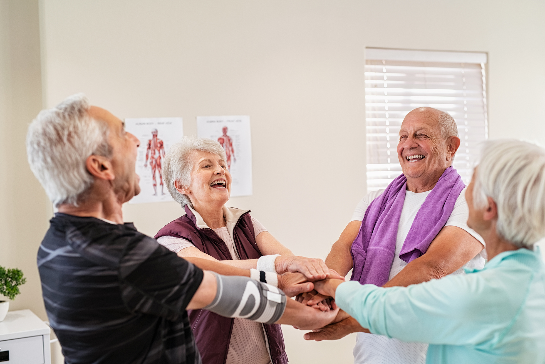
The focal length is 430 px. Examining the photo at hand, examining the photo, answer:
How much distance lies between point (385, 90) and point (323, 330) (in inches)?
92.6

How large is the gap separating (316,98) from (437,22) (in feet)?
4.02

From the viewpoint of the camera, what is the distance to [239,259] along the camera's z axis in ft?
5.99

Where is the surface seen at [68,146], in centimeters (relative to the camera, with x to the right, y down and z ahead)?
(-48, -8, 103)

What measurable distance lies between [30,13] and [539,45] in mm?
4039

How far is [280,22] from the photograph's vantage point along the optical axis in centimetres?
318

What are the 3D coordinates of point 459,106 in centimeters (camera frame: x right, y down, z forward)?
(157, -63, 362)

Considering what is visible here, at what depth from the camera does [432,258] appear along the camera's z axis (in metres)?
1.59

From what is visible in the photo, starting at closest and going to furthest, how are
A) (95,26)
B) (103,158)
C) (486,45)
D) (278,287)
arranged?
(103,158) → (278,287) → (95,26) → (486,45)

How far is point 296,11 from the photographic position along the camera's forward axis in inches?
126

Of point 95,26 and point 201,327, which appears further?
point 95,26

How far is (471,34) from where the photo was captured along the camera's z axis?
3.58 meters

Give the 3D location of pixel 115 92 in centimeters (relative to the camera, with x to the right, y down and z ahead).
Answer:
(-104, -59, 287)

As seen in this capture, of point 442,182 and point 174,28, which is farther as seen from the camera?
point 174,28

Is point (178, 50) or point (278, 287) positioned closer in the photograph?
point (278, 287)

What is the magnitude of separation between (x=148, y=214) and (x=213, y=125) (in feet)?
2.48

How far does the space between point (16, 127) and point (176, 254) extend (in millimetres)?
2487

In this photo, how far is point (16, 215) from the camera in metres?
2.93

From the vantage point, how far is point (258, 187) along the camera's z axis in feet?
10.4

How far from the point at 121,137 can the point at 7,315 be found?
2.26 m

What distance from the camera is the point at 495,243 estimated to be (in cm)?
111

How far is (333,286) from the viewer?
156cm

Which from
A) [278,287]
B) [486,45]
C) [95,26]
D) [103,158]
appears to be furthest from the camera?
[486,45]
